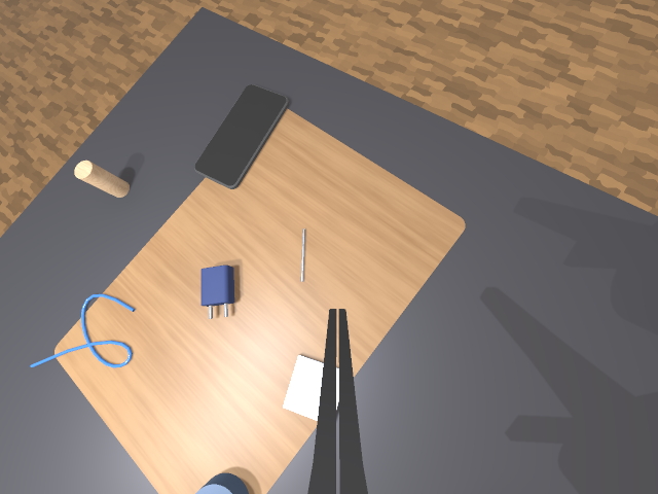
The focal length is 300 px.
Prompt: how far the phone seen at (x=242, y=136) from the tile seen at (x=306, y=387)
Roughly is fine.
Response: About 32 cm

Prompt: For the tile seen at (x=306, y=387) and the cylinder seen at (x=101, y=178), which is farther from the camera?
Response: The cylinder

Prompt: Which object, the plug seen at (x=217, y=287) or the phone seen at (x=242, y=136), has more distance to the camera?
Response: The phone

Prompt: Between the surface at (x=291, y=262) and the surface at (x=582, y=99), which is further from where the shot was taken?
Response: The surface at (x=582, y=99)

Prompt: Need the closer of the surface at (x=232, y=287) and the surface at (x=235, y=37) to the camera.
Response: The surface at (x=232, y=287)

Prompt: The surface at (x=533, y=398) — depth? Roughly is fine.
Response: About 29 cm

